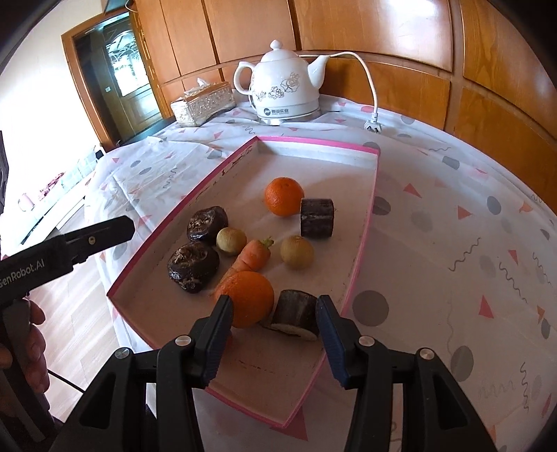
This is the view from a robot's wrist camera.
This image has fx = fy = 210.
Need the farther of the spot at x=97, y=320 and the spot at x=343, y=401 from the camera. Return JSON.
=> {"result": "spot at x=97, y=320"}
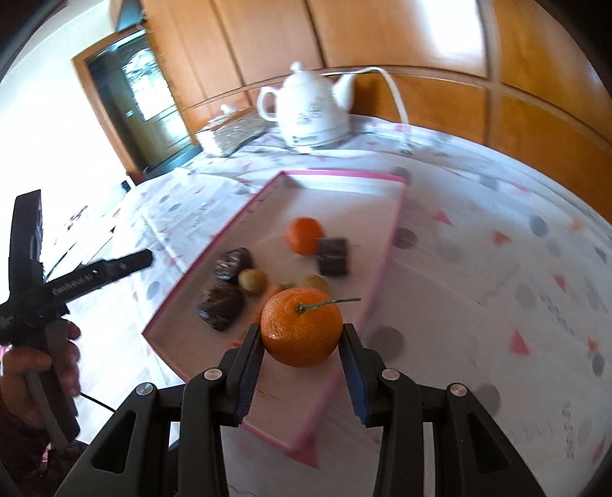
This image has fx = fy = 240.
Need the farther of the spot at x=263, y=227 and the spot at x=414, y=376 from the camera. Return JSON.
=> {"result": "spot at x=263, y=227"}
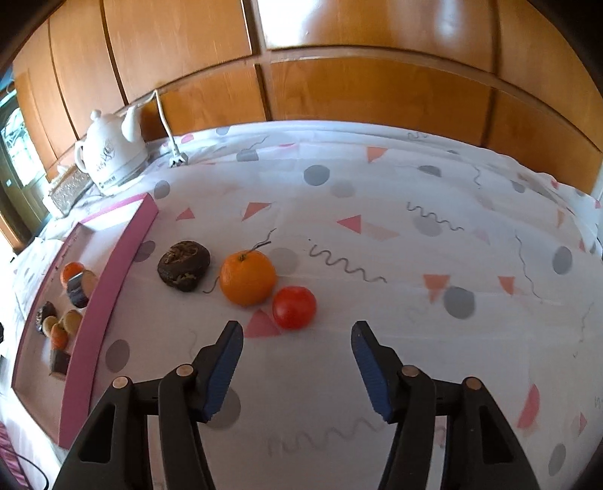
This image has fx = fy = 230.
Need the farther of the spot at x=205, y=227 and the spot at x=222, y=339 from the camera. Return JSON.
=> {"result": "spot at x=205, y=227"}
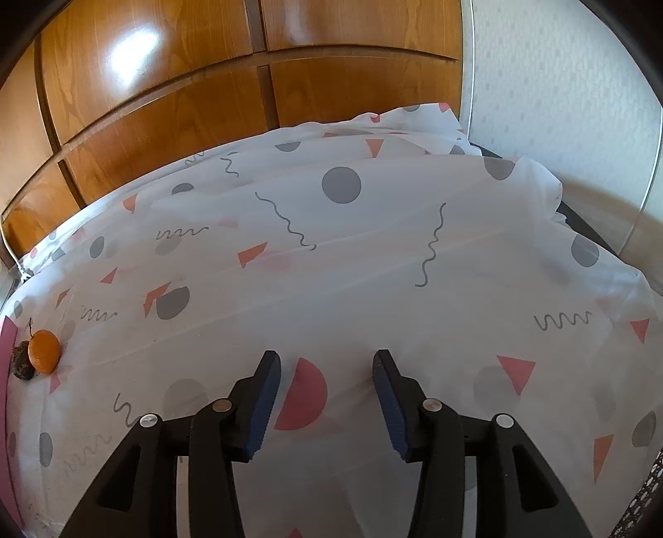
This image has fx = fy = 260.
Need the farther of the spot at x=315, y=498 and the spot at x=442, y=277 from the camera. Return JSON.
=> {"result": "spot at x=442, y=277"}
